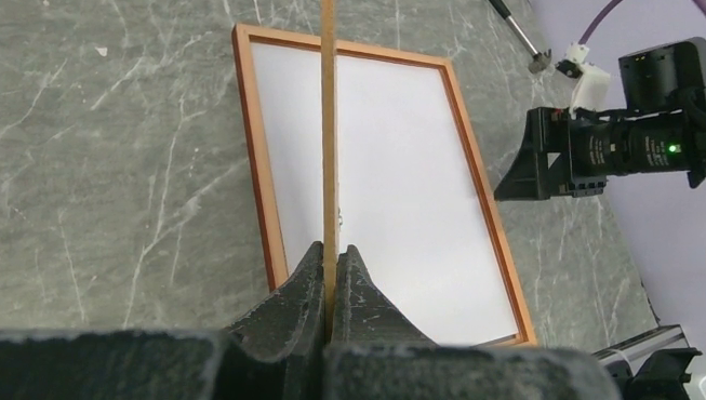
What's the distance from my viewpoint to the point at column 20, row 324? roughly 36.2 centimeters
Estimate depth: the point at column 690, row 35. roughly 73.9 centimeters
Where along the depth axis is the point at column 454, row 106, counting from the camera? roughly 69.9 centimeters
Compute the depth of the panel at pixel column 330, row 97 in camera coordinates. roughly 12.0 centimeters
